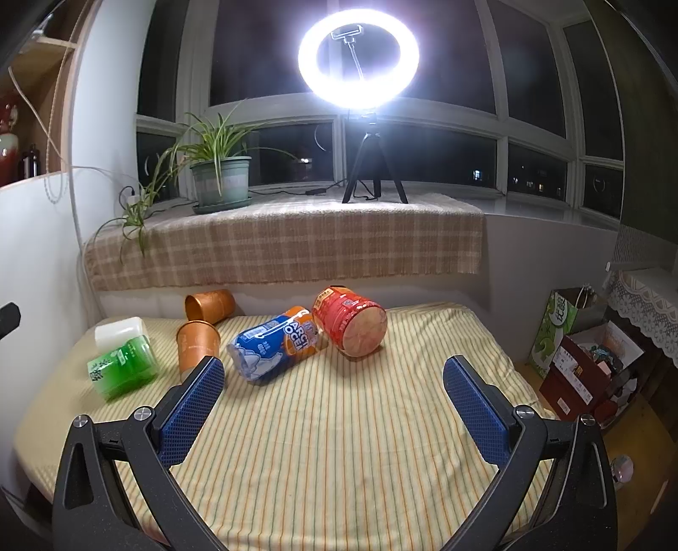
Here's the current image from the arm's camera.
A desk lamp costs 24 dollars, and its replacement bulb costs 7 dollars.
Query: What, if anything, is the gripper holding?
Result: The gripper is not holding anything.
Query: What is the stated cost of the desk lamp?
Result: 24 dollars
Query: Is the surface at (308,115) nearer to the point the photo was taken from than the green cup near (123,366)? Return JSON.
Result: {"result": false}
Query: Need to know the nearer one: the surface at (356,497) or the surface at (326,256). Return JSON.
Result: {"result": "surface at (356,497)"}
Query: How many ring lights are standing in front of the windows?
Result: One ring light
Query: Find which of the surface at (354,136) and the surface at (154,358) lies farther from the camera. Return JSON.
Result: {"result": "surface at (354,136)"}
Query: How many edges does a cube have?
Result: A cube has twelve edges.
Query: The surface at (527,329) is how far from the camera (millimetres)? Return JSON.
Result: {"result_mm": 587}
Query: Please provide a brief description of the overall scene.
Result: The scene shows an indoor area beside large windows at night, lit by a bright ring light on a tripod. A striped cloth covers the surface in the foreground, where several containers and packages are lying. A potted plant stands on a ledge covered with a checked cloth.
